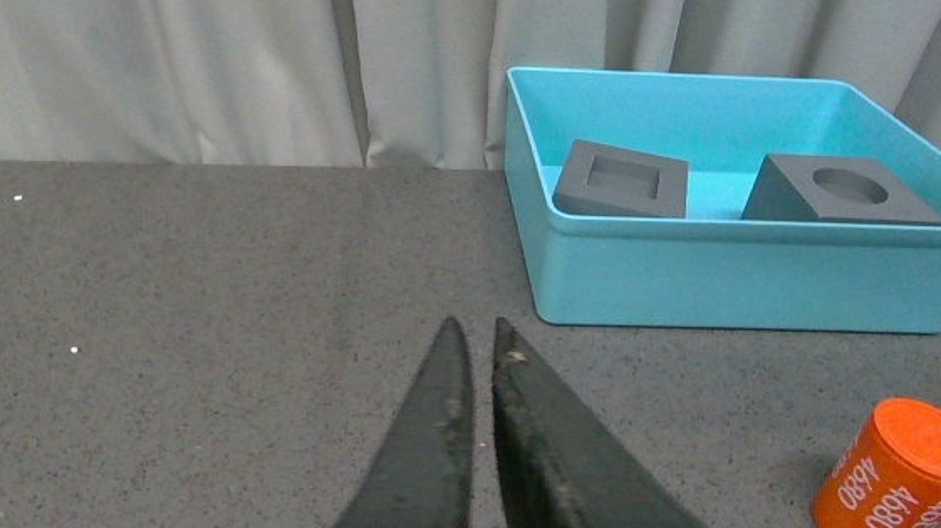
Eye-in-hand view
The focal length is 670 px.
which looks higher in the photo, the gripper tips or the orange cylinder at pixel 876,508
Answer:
the gripper tips
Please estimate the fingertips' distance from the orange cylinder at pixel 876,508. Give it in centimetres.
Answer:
34.2
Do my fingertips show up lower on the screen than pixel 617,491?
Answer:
no
